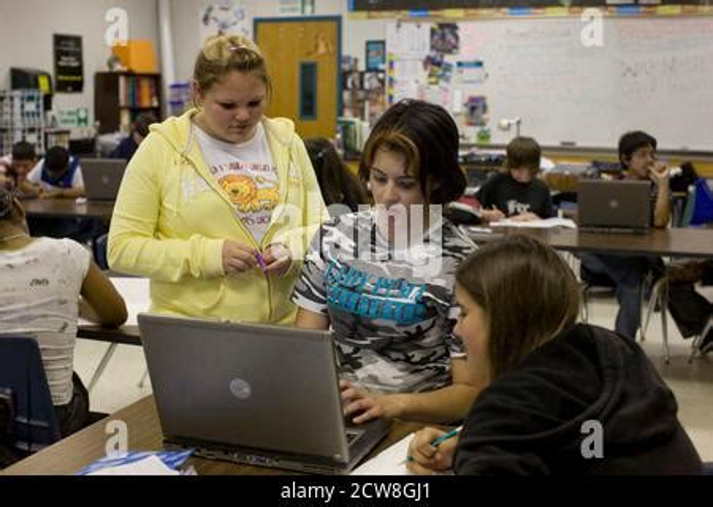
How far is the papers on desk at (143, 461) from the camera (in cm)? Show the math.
Opposite edges: (76, 472), (195, 470)
Physical size ≈ 17.9 cm
Size in pixels = √((195 − 76)² + (472 − 470)²) = 119 px
Focal length ≈ 900 px
Depth = focal length × physical size / size in pixels = 900 × 17.9 / 119 = 135.4 cm
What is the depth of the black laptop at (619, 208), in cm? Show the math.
Opposite edges: (577, 204), (653, 204)
Physical size ≈ 37.3 cm
Size in pixels = 653 − 577 = 76 px
Depth = focal length × physical size / size in pixels = 900 × 37.3 / 76 = 441.7 cm
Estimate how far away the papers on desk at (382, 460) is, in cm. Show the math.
Opposite edges: (349, 474), (414, 434)
Physical size ≈ 13.1 cm
Size in pixels = √((414 − 349)² + (474 − 434)²) = 76 px
Depth = focal length × physical size / size in pixels = 900 × 13.1 / 76 = 155.1 cm
